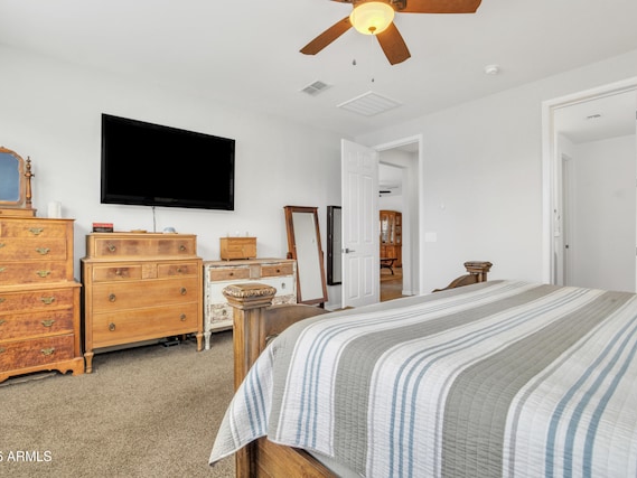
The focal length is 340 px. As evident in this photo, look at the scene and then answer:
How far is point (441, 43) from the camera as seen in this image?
2614mm

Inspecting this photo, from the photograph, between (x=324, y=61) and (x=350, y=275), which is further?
(x=350, y=275)

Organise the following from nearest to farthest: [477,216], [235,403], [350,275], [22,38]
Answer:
[235,403] < [22,38] < [477,216] < [350,275]

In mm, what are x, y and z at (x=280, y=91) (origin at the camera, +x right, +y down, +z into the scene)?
(-393, -1540, 3555)

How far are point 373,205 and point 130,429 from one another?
377 cm

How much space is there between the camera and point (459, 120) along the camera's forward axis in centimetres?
387

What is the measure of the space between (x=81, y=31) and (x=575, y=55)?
3925 mm

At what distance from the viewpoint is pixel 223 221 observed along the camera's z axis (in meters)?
3.90

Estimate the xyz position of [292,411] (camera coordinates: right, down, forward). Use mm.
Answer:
(-71, 482, 953)

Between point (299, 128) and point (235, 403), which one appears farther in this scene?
point (299, 128)

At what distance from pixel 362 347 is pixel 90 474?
1.45 metres

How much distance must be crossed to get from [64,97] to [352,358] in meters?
3.51

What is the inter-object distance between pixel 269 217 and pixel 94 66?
2.22m

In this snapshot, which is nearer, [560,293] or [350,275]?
[560,293]

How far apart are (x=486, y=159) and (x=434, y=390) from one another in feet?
11.6

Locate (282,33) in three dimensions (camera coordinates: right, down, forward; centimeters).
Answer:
(-26, -153, 254)

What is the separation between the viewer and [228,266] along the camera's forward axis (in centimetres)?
339

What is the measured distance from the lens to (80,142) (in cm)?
310

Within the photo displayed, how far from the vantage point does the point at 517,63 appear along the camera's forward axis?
2.92 metres

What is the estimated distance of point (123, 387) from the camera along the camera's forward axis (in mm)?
2377

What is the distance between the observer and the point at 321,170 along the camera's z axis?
15.8ft

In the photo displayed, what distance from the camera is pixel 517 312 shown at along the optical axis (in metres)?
1.29

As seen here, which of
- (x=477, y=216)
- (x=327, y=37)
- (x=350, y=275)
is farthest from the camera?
(x=350, y=275)
